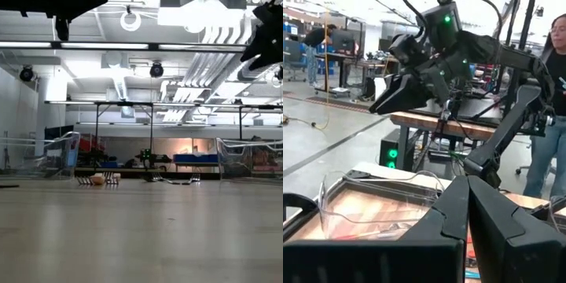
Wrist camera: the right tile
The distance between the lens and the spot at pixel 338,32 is 206 inches.
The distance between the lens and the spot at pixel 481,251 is 3 inches.
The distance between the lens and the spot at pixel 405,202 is 27 inches.
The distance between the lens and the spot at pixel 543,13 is 174 inches.
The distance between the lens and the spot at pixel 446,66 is 19 inches.
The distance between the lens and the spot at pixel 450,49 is 19 inches.
